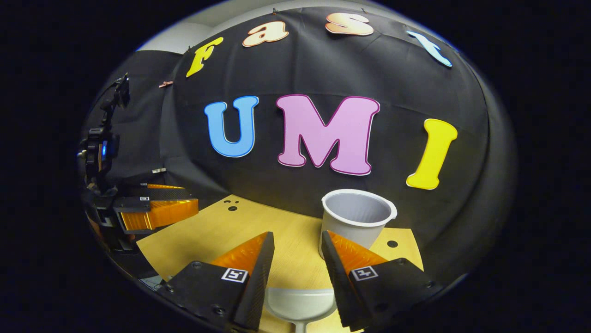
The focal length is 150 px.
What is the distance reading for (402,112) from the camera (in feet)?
1.164

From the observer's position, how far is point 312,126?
1.584 feet

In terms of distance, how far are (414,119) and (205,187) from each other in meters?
1.143

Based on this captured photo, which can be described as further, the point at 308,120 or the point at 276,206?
the point at 276,206

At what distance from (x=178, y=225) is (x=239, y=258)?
693mm

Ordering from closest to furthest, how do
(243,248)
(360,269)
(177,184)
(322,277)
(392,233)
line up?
(360,269) → (243,248) → (322,277) → (392,233) → (177,184)

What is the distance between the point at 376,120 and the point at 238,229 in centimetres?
72.5

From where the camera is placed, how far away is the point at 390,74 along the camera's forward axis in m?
0.310

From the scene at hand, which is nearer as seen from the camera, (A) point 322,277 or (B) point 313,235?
(A) point 322,277

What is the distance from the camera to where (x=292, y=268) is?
1.274 ft

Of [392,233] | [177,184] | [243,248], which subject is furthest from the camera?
[177,184]

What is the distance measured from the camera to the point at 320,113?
45.3 cm

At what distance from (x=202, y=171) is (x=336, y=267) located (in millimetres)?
963

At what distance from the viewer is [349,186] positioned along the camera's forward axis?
0.537 meters

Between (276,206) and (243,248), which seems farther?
(276,206)

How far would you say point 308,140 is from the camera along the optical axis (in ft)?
1.679

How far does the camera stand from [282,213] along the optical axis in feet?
2.435

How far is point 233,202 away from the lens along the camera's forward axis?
80.5 cm

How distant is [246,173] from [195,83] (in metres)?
0.697

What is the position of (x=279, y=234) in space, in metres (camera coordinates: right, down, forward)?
(-0.071, 0.311, 0.571)

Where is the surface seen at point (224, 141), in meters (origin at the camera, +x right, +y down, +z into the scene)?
(-0.354, -0.158, 0.651)

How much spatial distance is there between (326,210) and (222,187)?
2.335ft

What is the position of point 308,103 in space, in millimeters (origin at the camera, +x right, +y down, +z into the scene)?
(41, -254, 448)
